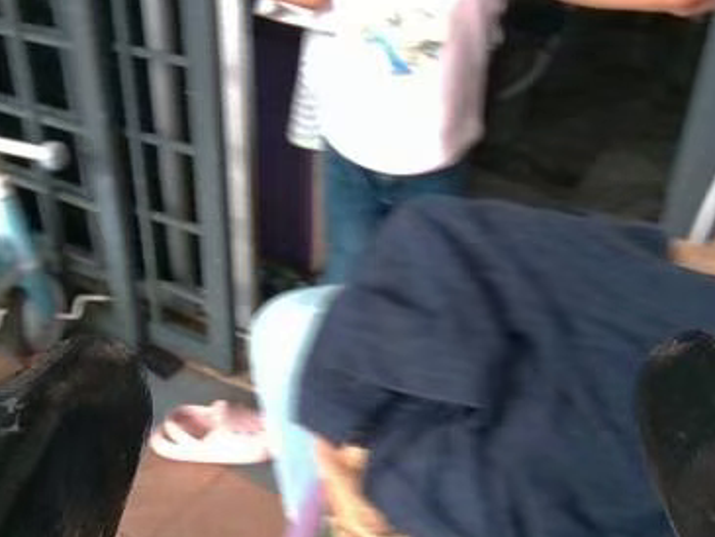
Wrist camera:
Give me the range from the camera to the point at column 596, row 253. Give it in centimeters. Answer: 34.2 centimeters
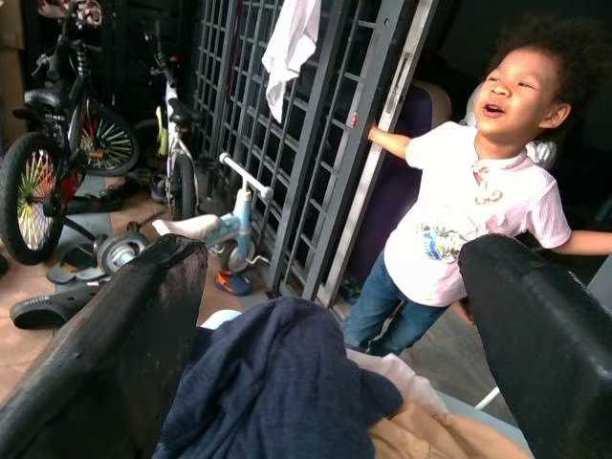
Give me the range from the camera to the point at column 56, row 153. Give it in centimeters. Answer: 126.9 centimeters
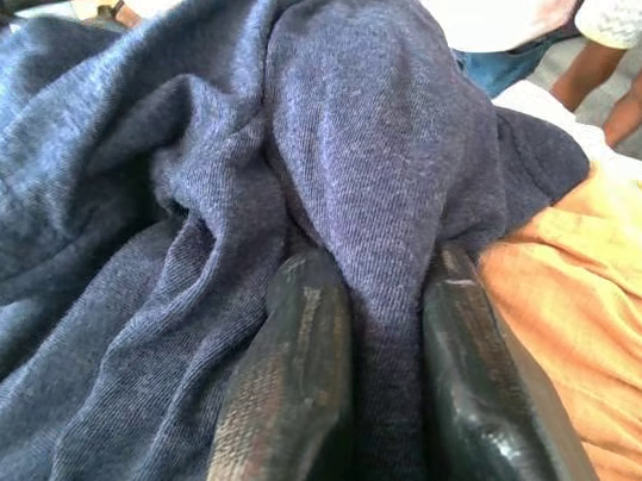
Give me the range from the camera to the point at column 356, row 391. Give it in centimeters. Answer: 7.1 centimeters
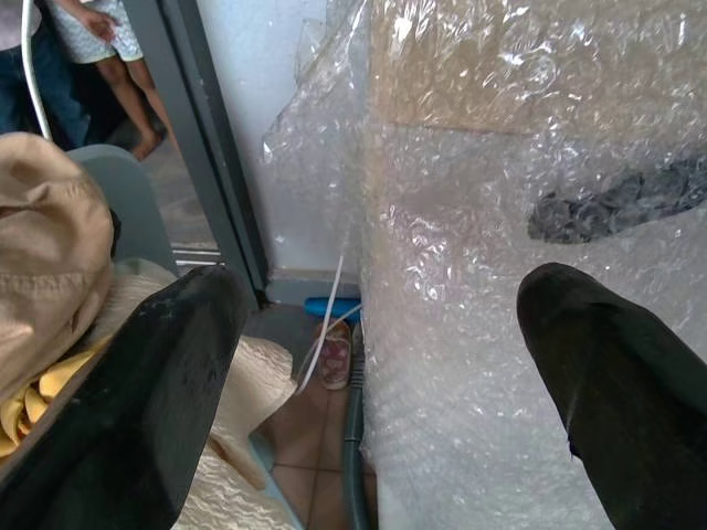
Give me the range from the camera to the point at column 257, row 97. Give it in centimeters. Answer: 74.7 centimeters
